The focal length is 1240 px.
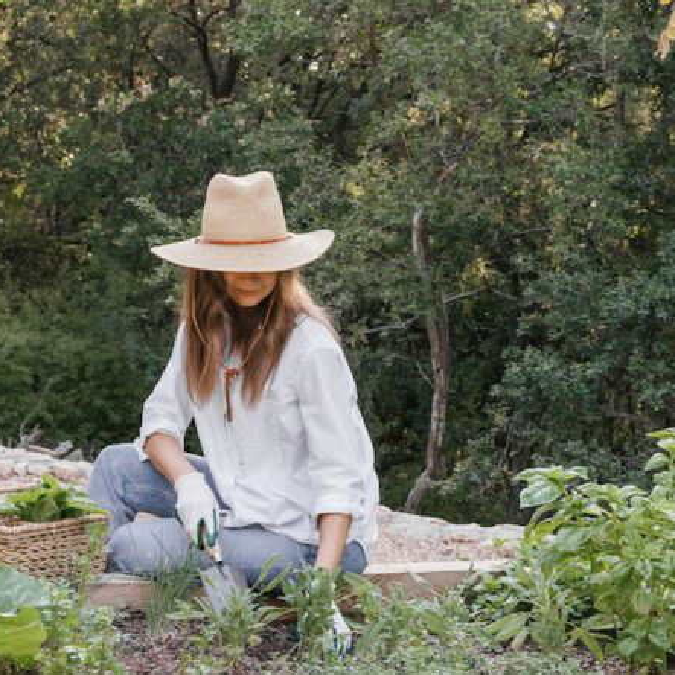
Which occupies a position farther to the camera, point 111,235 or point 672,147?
point 111,235

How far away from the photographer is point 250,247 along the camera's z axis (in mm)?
2852

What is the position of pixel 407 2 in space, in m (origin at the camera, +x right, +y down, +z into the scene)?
(0.46, -2.20, 8.01)

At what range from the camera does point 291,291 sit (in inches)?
115

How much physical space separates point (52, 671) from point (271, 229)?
45.2 inches

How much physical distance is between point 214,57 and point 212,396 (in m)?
8.53

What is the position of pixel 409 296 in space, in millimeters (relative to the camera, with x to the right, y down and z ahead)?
(481, -279, 8325)

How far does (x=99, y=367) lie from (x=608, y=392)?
14.4 feet

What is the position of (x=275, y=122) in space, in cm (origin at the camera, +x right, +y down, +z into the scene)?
(-46, -158, 899)

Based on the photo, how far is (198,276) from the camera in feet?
9.74

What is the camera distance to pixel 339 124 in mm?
10119

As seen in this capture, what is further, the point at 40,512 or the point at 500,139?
the point at 500,139

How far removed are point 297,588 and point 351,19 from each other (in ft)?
20.0

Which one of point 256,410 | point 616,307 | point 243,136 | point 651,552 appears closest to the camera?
point 651,552

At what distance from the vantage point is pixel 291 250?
113 inches

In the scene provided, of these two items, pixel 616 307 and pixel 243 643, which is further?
pixel 616 307

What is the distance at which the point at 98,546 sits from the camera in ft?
9.06

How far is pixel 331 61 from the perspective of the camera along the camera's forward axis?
9189 mm

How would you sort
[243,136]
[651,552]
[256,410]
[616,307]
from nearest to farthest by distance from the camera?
[651,552]
[256,410]
[616,307]
[243,136]

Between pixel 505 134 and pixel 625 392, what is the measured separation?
6.27ft

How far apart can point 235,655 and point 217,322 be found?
0.88 meters

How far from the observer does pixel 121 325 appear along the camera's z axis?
1027 cm

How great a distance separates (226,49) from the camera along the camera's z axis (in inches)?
426
